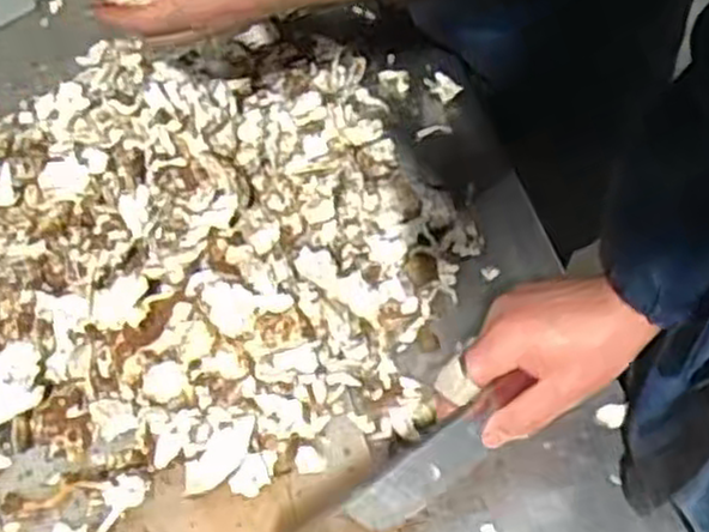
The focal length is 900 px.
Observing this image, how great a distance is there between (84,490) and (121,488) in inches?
1.19

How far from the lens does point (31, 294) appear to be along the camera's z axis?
0.66 m

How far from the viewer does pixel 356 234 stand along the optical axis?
27.99 inches

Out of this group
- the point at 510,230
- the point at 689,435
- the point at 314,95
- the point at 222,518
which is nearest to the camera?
the point at 689,435

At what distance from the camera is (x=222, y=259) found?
0.67 m

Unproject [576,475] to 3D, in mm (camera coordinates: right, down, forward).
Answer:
(154, 145, 617)

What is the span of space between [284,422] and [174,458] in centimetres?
8.0

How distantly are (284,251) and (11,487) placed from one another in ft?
0.84

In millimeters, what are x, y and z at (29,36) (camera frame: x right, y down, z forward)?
(-358, -252, 1010)

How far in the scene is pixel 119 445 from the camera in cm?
63.7

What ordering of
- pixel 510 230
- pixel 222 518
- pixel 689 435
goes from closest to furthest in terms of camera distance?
pixel 689 435, pixel 222 518, pixel 510 230

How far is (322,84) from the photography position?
31.31 inches

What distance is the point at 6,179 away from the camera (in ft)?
2.44

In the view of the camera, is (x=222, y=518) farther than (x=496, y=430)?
Yes

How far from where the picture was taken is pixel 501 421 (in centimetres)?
51.5

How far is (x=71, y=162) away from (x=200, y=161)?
0.12 m

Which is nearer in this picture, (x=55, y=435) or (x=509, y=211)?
(x=55, y=435)

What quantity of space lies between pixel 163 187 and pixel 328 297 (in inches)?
6.49

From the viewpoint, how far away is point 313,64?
817 millimetres

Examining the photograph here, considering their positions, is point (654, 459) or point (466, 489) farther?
point (466, 489)

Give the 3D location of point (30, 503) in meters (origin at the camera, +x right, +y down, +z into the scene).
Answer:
(-0.224, 0.164, 0.624)

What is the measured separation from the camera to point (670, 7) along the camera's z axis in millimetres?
792

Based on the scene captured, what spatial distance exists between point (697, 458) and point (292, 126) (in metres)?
0.42
